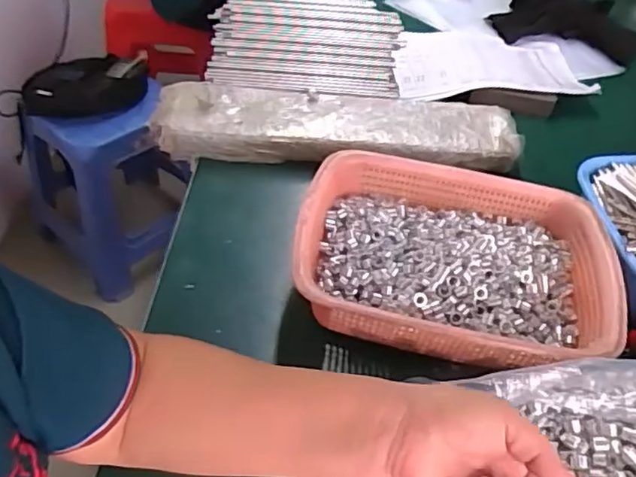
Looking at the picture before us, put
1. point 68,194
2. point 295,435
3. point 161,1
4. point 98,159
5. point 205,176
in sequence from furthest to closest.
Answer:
point 68,194
point 161,1
point 98,159
point 205,176
point 295,435

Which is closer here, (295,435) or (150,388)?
(295,435)

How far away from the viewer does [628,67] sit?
3.157 ft

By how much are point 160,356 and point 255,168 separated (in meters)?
0.339

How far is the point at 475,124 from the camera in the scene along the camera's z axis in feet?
2.444

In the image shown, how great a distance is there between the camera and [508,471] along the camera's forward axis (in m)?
0.378

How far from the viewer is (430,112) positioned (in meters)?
0.758

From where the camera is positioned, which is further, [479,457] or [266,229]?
[266,229]

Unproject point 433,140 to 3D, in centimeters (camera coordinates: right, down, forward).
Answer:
(14.0, -11.9, 71.6)

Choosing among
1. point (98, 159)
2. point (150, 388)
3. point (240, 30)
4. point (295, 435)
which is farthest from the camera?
point (98, 159)

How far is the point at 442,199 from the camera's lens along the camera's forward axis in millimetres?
640

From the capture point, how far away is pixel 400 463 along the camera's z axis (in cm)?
35.9

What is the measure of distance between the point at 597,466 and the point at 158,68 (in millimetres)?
1403

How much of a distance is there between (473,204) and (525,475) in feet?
1.035

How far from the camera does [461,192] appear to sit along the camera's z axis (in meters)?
0.634

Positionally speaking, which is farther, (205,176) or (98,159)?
(98,159)

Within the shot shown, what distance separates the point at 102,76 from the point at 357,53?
655 millimetres

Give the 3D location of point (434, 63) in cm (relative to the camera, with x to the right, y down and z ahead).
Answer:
(17.4, -26.2, 88.6)

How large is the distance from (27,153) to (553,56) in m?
1.084

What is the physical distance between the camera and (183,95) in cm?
72.1

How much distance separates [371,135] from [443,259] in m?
0.222

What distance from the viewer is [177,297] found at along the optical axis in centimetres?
56.6

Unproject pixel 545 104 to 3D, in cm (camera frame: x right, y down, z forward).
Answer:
(32.1, -19.0, 83.4)
